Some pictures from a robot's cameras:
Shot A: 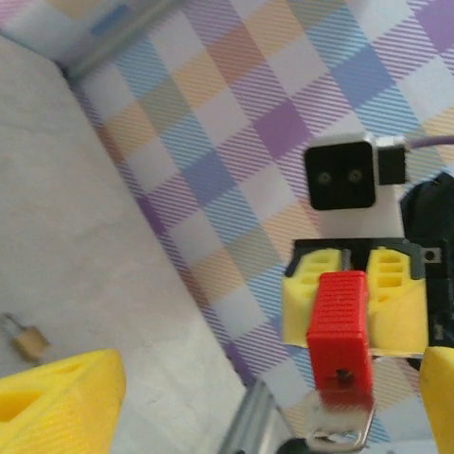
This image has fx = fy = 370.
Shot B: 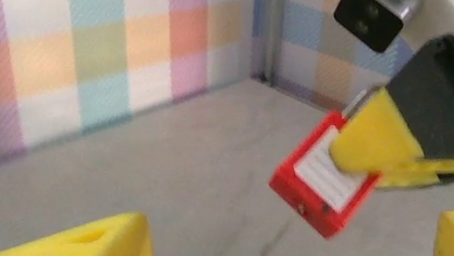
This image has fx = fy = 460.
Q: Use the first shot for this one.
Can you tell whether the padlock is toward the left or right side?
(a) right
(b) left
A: b
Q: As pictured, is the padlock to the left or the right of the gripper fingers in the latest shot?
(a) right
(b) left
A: a
